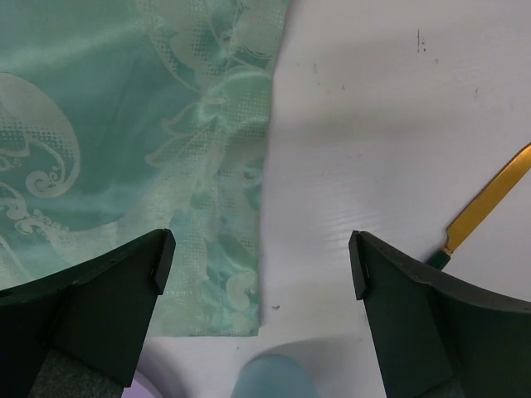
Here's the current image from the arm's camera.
<question>Of the gold-bladed knife and the cloth at <135, 101>, which is nearer to your fingertips?
A. the cloth B. the gold-bladed knife</question>
<answer>A</answer>
